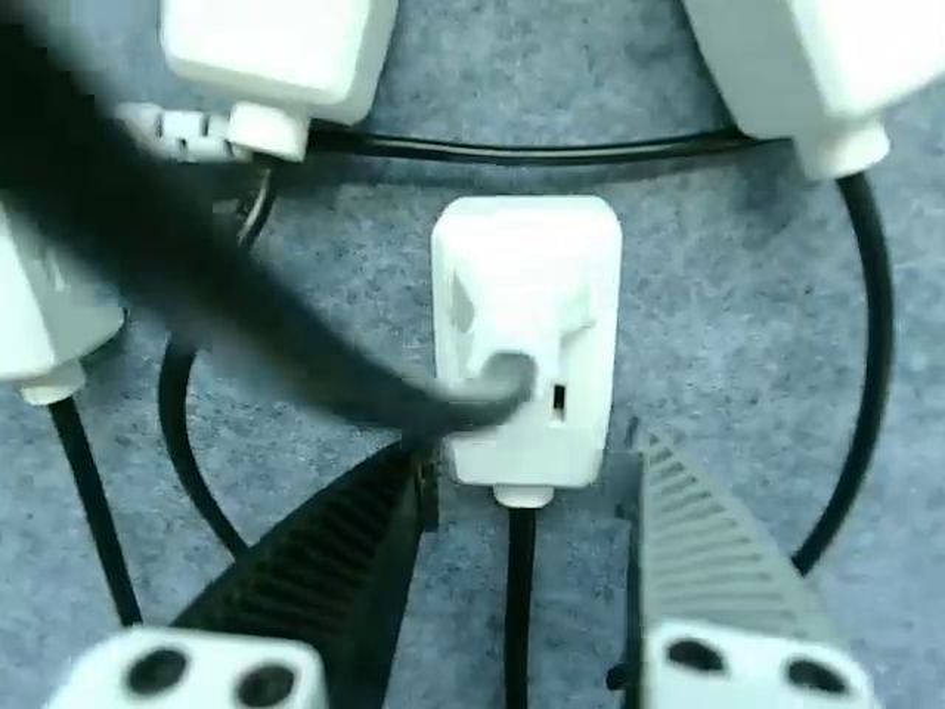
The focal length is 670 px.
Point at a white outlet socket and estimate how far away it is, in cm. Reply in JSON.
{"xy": [524, 316], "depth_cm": 9.2}
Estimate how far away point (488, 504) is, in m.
0.14
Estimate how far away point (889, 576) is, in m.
0.13
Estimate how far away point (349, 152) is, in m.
0.11
